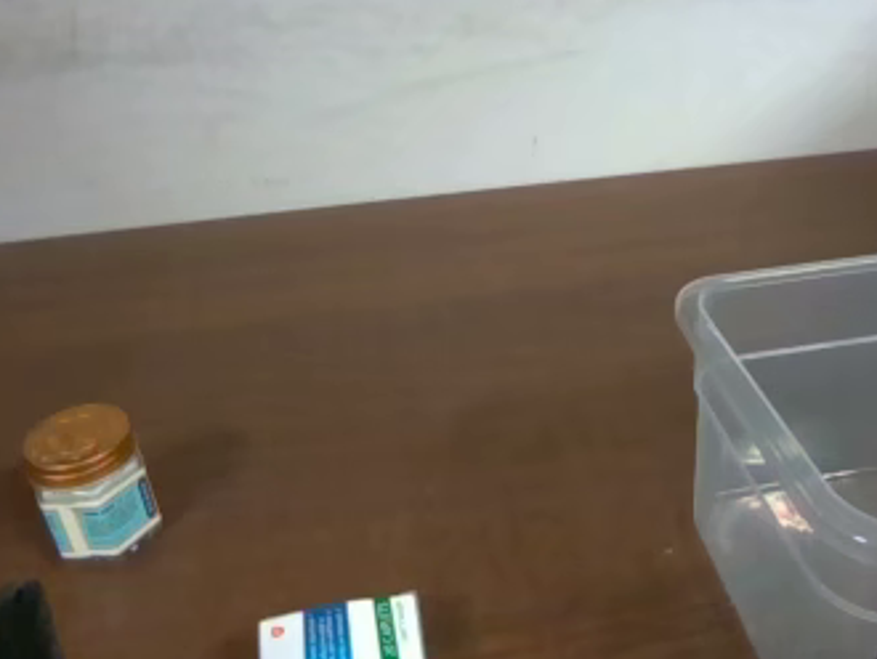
Query: If air were blown at the gold-lidded jar from the photo's middle outward, which way would the gold-lidded jar be pushed, left or right?
(a) left
(b) right
Result: a
Query: Suppose the lens faces south horizontally: is the gold-lidded jar more to the east or west of the image centre?
(a) east
(b) west
Result: a
